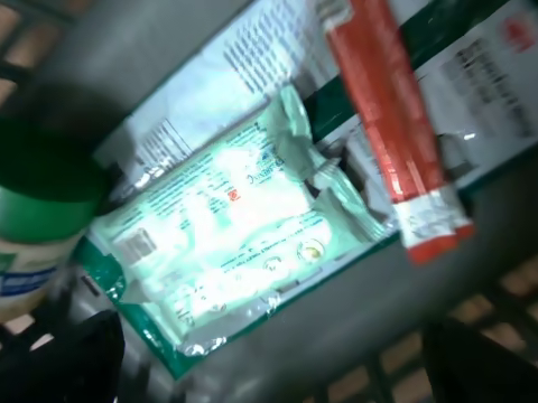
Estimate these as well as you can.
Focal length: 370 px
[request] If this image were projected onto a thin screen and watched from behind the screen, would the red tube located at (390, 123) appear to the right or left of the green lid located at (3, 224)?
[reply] left
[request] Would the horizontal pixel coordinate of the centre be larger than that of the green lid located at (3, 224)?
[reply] yes
